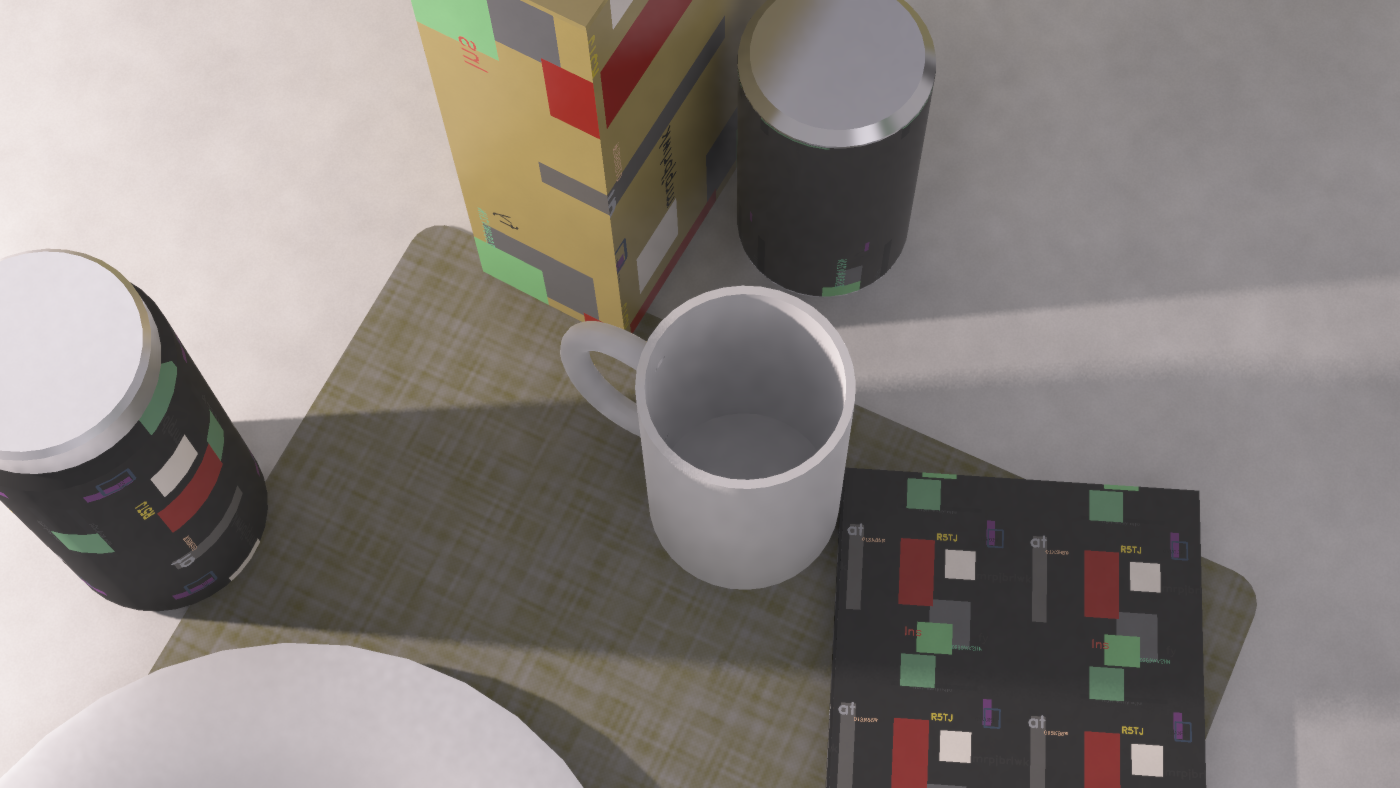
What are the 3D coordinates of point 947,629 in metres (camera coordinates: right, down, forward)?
(0.087, 0.082, 0.688)

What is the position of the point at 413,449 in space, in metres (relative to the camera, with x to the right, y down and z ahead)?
(-0.106, 0.021, 0.728)

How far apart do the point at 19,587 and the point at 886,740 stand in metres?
0.316

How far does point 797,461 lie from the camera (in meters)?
0.720

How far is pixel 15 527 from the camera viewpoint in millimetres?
721

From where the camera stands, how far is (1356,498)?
716 millimetres

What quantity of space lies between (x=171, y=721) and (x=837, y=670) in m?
0.230

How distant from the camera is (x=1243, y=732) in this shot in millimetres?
684

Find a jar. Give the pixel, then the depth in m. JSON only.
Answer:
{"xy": [118, 438], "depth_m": 0.581}

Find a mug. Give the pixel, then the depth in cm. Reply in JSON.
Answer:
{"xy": [732, 420], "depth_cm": 72.6}

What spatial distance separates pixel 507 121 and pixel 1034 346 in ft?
0.758

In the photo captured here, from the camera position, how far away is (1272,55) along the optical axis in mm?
789

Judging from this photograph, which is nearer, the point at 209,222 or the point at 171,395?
the point at 171,395

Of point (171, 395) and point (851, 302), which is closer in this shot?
point (171, 395)

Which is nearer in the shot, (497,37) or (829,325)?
(497,37)

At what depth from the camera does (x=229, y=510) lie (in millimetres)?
670

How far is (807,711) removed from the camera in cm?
68.8

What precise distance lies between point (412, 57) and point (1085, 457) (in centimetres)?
31.1

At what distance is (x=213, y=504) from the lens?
65.5cm
